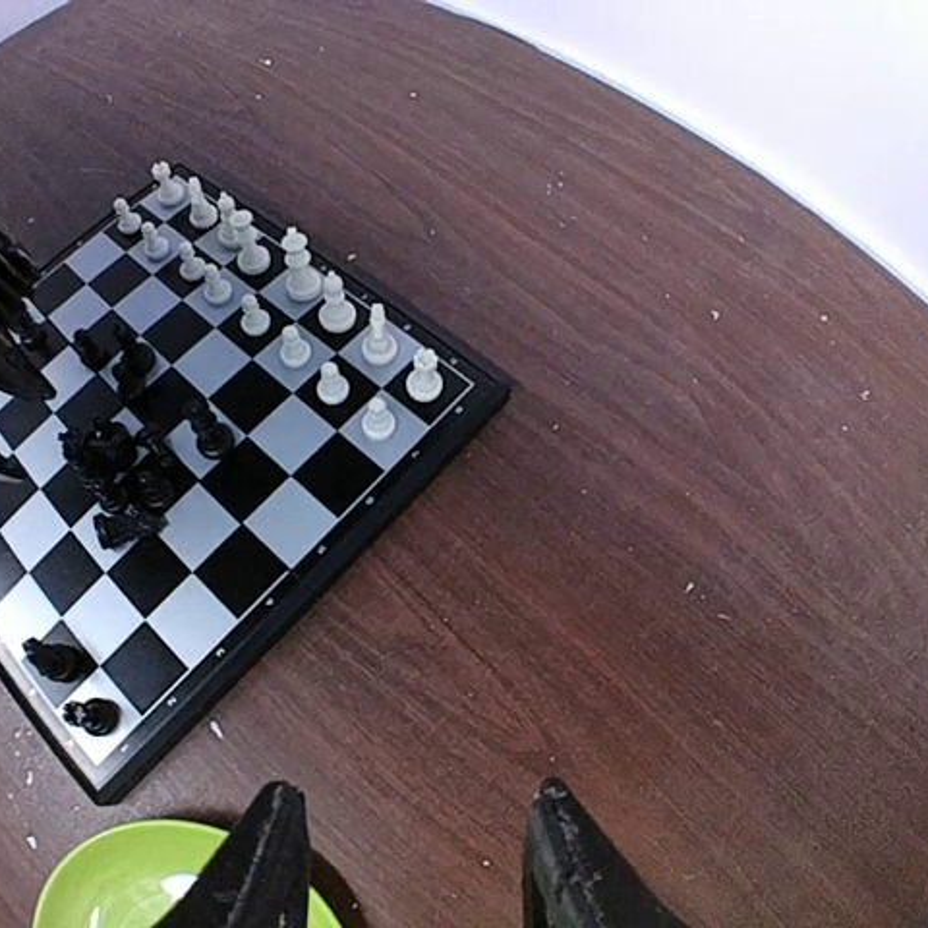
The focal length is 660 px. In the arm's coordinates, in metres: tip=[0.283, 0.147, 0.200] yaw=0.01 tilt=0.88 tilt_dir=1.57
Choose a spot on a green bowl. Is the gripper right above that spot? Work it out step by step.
Green bowl: pixel (124, 878)
Where the gripper would land: (410, 780)
Gap right in the picture ≈ -0.129 m
Gap up in the picture ≈ -0.054 m
Picture right, in the arm's axes = (cos(yaw), sin(yaw)) = (cos(0.01), sin(0.01)) = (1.000, 0.010)
Picture up, in the arm's axes = (-sin(yaw), cos(yaw)) = (-0.010, 1.000)
Move = gap right × picture right + gap up × picture up = -0.129 × (1.000, 0.010) + (-0.054) × (-0.010, 1.000) = (-0.128, -0.055) m
New position = tip + move = (0.283, 0.147) + (-0.128, -0.055) = (0.155, 0.092) m
Distance to move = √((-0.128)² + (-0.055)²) = 0.139 m
Lined up (within 0.02 m)? 0.139 ≥ 0.02, so no
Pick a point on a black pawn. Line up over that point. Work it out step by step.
Black pawn: pixel (97, 716)
Where the gripper would land: (410, 780)
Gap right in the picture ≈ -0.135 m
Gap up in the picture ≈ 0.021 m
Picture right, in the arm's axes = (cos(yaw), sin(yaw)) = (cos(0.01), sin(0.01)) = (1.000, 0.010)
Picture up, in the arm's axes = (-sin(yaw), cos(yaw)) = (-0.010, 1.000)
Move = gap right × picture right + gap up × picture up = -0.135 × (1.000, 0.010) + 0.021 × (-0.010, 1.000) = (-0.135, 0.020) m
New position = tip + move = (0.283, 0.147) + (-0.135, 0.020) = (0.148, 0.167) m
Distance to move = √((-0.135)² + 0.020²) = 0.136 m
Lined up before moving (within 0.02 m)? 0.136 ≥ 0.02, so no
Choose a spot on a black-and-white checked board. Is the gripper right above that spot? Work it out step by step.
Black-and-white checked board: pixel (171, 613)
Where the gripper would land: (410, 780)
Gap right in the picture ≈ -0.106 m
Gap up in the picture ≈ 0.071 m
Picture right, in the arm's axes = (cos(yaw), sin(yaw)) = (cos(0.01), sin(0.01)) = (1.000, 0.010)
Picture up, in the arm's axes = (-sin(yaw), cos(yaw)) = (-0.010, 1.000)
Move = gap right × picture right + gap up × picture up = -0.106 × (1.000, 0.010) + 0.071 × (-0.010, 1.000) = (-0.107, 0.070) m
New position = tip + move = (0.283, 0.147) + (-0.107, 0.070) = (0.176, 0.217) m
Distance to move = √((-0.107)² + 0.070²) = 0.128 m
Lined up (within 0.02 m)? 0.128 ≥ 0.02, so no
